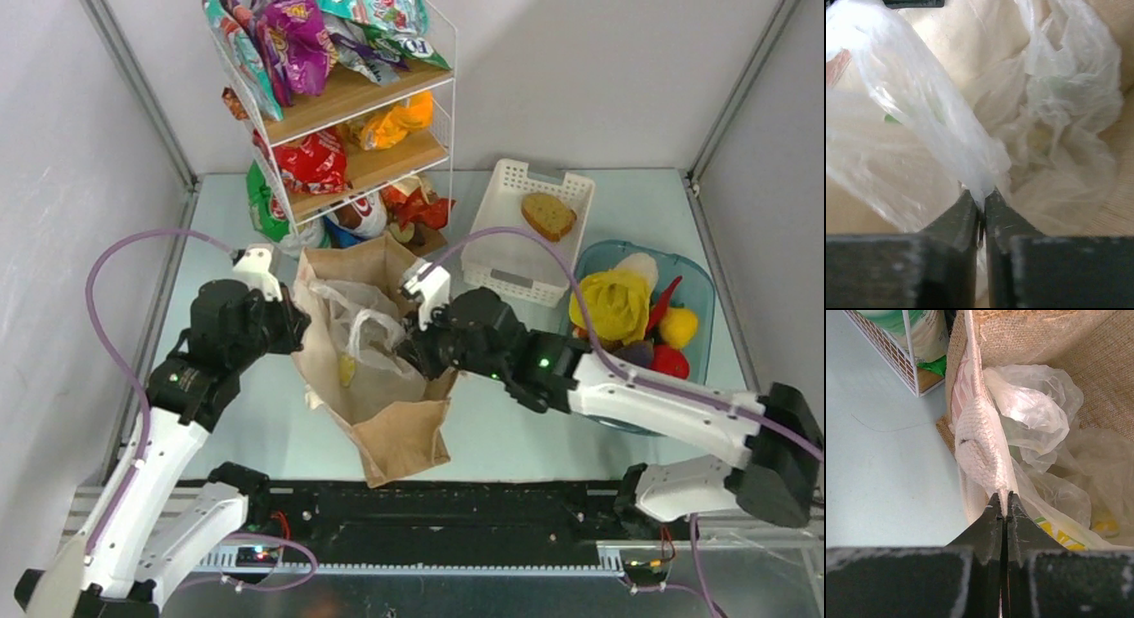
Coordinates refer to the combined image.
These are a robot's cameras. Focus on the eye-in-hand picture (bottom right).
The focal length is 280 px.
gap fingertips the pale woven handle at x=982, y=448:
3.4 centimetres
